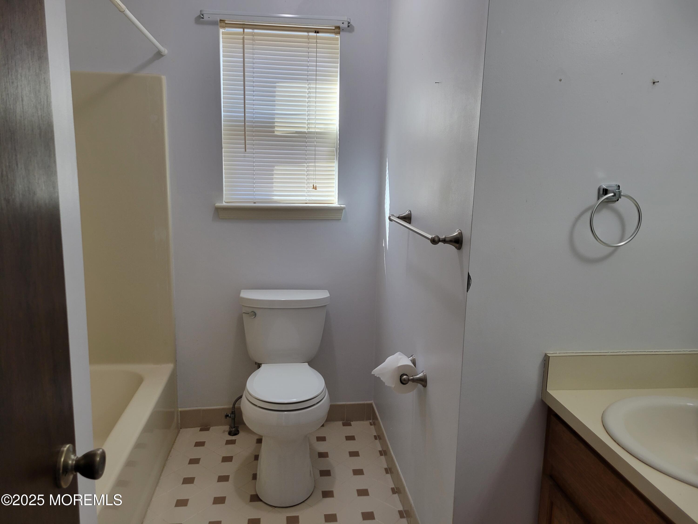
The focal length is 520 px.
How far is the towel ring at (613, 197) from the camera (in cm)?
141.5
